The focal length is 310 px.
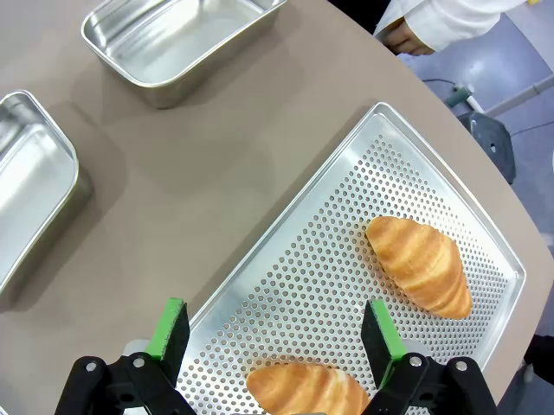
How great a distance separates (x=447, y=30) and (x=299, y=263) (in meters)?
0.430

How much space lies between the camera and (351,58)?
0.316 m

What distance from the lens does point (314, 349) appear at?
0.260 metres

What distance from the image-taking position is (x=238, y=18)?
292 millimetres

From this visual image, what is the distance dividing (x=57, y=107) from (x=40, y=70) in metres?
0.063

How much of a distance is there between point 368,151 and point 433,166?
84 millimetres

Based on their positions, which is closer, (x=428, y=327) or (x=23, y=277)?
(x=23, y=277)

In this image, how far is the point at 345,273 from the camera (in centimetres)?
27.7

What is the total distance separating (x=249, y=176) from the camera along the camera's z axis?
10.74 inches

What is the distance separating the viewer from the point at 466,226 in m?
0.315

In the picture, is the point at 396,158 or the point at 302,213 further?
the point at 396,158

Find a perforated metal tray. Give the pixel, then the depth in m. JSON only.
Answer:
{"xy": [303, 260], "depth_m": 0.270}

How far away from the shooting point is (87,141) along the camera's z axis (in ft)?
0.808

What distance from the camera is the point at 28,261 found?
0.185 m

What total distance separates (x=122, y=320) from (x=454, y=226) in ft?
1.134

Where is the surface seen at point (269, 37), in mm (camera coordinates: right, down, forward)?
(-9, -189, 300)

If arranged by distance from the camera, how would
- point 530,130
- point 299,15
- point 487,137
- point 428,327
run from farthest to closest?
point 530,130
point 487,137
point 299,15
point 428,327

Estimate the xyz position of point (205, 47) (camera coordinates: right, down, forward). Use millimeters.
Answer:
(-73, -169, 281)
